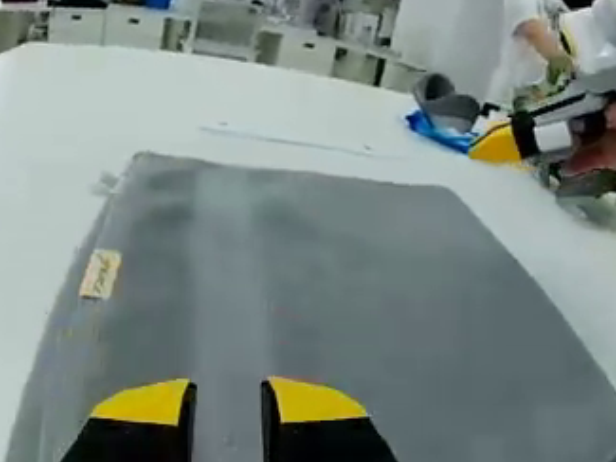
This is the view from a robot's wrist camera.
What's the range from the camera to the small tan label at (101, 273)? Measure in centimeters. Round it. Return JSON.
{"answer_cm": 22}
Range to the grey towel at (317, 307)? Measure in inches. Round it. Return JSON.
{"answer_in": 10}
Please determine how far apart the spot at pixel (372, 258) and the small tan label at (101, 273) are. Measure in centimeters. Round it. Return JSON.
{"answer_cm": 20}
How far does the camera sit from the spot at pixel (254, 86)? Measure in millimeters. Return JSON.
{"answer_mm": 743}
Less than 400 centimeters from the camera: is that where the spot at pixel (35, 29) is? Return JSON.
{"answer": true}
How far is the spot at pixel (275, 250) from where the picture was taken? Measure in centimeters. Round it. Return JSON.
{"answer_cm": 29}
